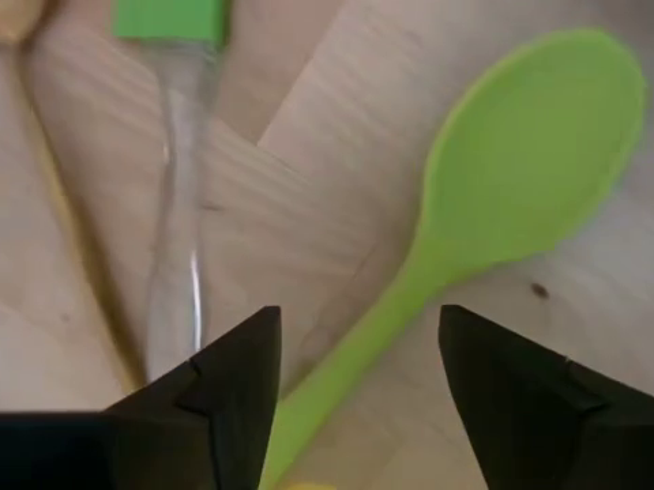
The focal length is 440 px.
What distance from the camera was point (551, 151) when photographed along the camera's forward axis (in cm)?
10.7

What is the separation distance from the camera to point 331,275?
13.2cm

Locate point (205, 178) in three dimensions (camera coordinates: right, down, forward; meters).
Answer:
(-0.036, -0.020, 0.130)

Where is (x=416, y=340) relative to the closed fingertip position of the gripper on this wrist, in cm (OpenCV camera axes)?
(1.9, 1.0, 2.4)

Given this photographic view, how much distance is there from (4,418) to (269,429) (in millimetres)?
62

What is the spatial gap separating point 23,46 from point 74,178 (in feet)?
0.133

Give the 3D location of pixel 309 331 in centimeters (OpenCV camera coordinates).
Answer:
(-0.5, 2.7, 13.6)

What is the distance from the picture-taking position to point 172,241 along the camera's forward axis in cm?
13.4

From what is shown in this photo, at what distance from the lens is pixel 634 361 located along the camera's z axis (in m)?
0.128

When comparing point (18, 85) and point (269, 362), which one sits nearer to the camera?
point (269, 362)

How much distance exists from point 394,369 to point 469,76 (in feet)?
0.285

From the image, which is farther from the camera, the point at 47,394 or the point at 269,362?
the point at 47,394

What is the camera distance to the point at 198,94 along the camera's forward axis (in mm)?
125

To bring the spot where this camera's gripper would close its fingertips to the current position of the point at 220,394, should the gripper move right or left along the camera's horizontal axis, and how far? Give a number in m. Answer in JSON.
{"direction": "left", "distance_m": 0.023}

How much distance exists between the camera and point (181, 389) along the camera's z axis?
0.205ft

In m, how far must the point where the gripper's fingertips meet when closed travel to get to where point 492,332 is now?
0.033

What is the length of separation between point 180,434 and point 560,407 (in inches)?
2.00

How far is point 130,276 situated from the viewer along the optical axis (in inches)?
5.42

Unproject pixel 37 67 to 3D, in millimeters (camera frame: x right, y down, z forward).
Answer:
(-86, -53, 128)

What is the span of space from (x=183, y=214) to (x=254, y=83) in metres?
0.044

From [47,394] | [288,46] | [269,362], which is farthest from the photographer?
[47,394]

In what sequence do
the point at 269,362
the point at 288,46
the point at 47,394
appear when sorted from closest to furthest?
the point at 269,362, the point at 288,46, the point at 47,394

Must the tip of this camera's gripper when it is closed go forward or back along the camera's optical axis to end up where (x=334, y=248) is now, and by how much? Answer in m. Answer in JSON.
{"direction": "forward", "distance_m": 0.021}

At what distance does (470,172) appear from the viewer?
0.109 meters

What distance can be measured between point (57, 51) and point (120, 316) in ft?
0.270

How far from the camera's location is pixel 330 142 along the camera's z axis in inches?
4.90
